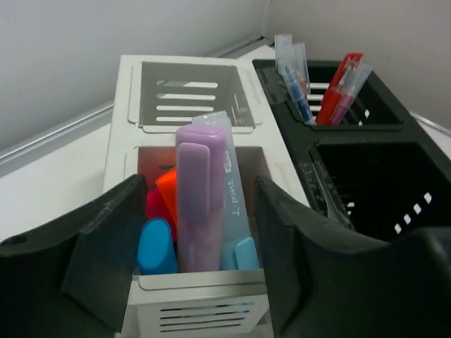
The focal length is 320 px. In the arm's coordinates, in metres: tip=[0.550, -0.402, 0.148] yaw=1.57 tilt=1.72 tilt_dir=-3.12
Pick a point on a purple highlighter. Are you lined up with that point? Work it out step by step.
Purple highlighter: pixel (197, 208)
Going straight down, the gripper lands at: (198, 182)
Error right in the picture ≈ 0.000 m
Error up in the picture ≈ -0.013 m
Picture right, in the arm's axes = (cos(yaw), sin(yaw)) = (cos(1.57), sin(1.57)) = (0.001, 1.000)
Picture up, in the arm's axes = (-sin(yaw), cos(yaw)) = (-1.000, 0.001)
Move = error right * picture right + error up * picture up = 0.000 * (0.001, 1.000) + (-0.013) * (-1.000, 0.001) = (0.013, 0.000) m
New position = tip + move = (0.550, -0.402) + (0.013, 0.000) = (0.563, -0.402) m
Distance to move = sqrt(0.013^2 + 0.000^2) = 0.013 m
Lined up (within 0.02 m)? 0.013 < 0.02, so yes
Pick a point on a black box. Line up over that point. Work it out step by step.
Black box: pixel (371, 184)
Going straight down, the gripper lands at: (198, 182)
Error right in the picture ≈ 0.132 m
Error up in the picture ≈ 0.058 m
Picture right, in the arm's axes = (cos(yaw), sin(yaw)) = (cos(1.57), sin(1.57)) = (0.001, 1.000)
Picture up, in the arm's axes = (-sin(yaw), cos(yaw)) = (-1.000, 0.001)
Move = error right * picture right + error up * picture up = 0.132 * (0.001, 1.000) + 0.058 * (-1.000, 0.001) = (-0.058, 0.132) m
New position = tip + move = (0.550, -0.402) + (-0.058, 0.132) = (0.492, -0.270) m
Distance to move = sqrt((-0.058)^2 + 0.132^2) = 0.144 m
Already lined up (within 0.02 m)? 0.144 >= 0.02, so no
